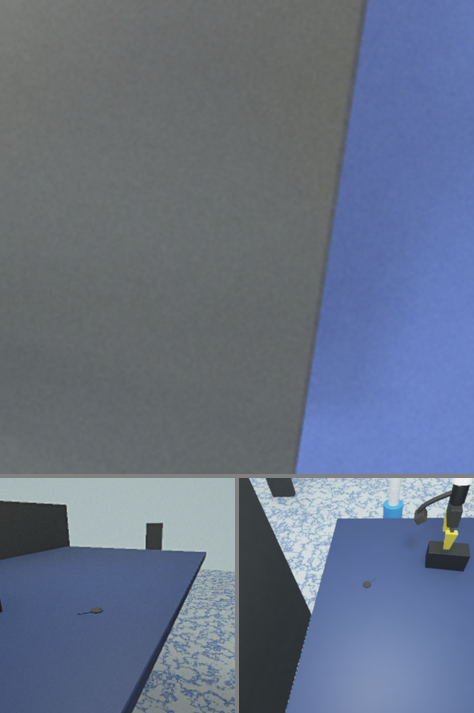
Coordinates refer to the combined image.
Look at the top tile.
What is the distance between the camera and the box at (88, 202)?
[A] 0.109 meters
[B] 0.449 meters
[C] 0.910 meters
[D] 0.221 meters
A
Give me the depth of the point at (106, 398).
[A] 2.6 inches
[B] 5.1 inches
B
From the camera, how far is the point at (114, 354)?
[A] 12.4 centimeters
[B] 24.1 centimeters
A
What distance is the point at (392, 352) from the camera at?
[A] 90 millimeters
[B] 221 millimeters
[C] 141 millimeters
B
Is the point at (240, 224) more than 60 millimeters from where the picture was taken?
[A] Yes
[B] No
A
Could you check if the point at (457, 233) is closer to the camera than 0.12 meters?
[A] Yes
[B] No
B
